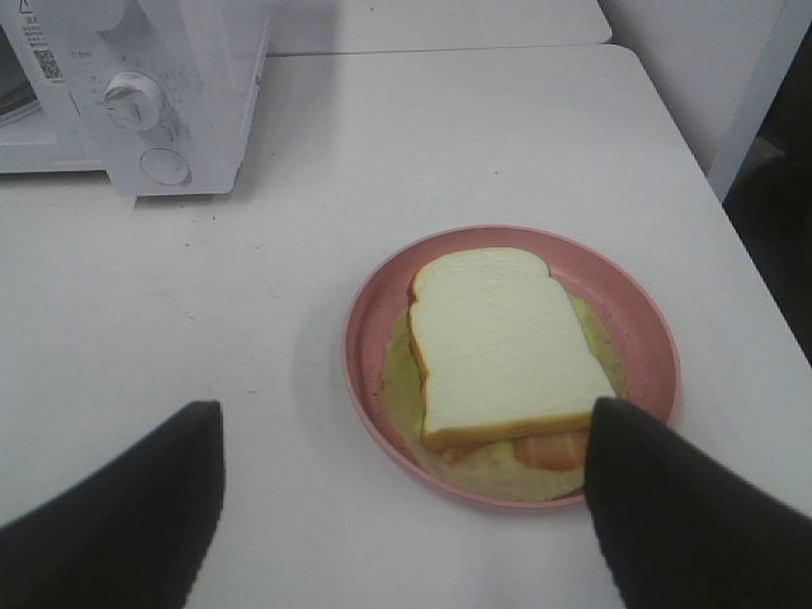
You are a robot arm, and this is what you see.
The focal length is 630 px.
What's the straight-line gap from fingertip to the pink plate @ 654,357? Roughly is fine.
33 centimetres
